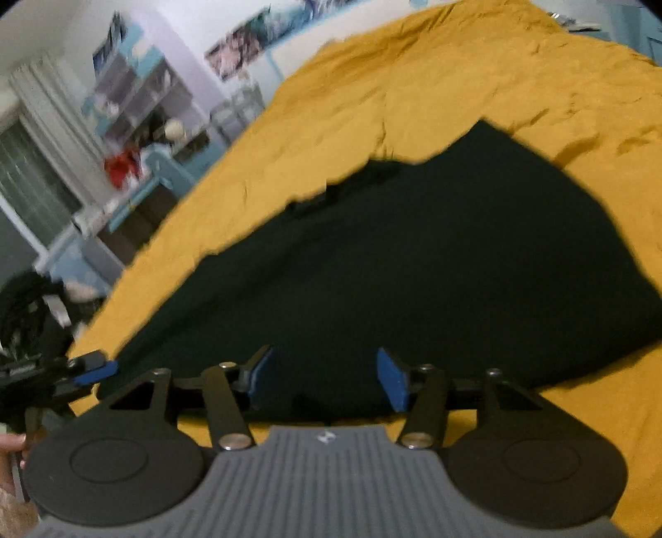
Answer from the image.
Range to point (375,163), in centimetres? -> The depth is 44.3 cm.
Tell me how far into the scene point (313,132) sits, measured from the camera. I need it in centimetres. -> Estimated at 91.9 cm.
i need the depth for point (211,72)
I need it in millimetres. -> I'd say 1953 mm.
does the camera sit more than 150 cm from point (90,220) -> yes
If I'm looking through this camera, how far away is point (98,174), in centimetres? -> Around 227.3 cm.
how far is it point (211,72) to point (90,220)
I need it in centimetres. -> 166.3 cm
